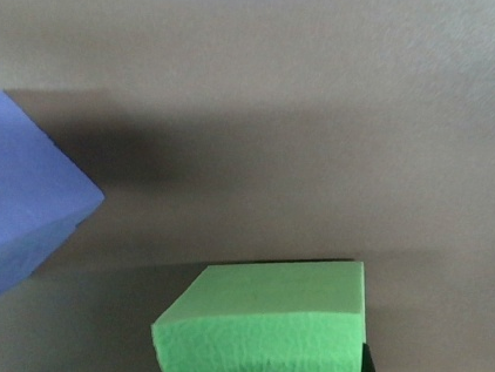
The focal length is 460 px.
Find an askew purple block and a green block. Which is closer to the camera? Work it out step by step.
Askew purple block: pixel (7, 195), depth ≈ 14.5 cm
Green block: pixel (258, 345), depth ≈ 11.9 cm
Compare the depths: 11.9 < 14.5
Closer to the camera: green block
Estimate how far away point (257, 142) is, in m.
0.18
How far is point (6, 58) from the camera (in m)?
0.18
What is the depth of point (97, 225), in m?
0.19
